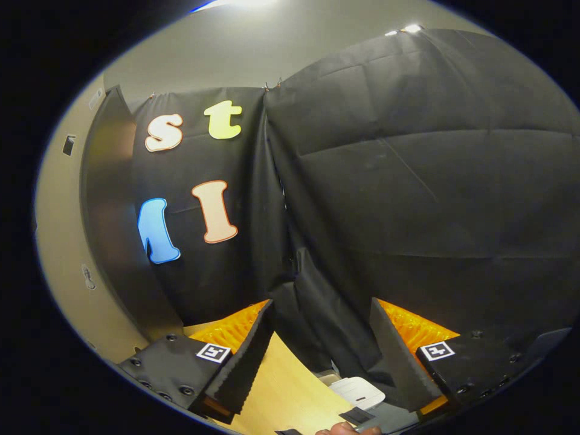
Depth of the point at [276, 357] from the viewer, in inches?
Maybe 18.6 inches.
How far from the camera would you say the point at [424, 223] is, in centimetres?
Its depth is about 39.9 centimetres.
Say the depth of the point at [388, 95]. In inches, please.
The depth is 16.4 inches.
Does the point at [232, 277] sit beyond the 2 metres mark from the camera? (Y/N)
N
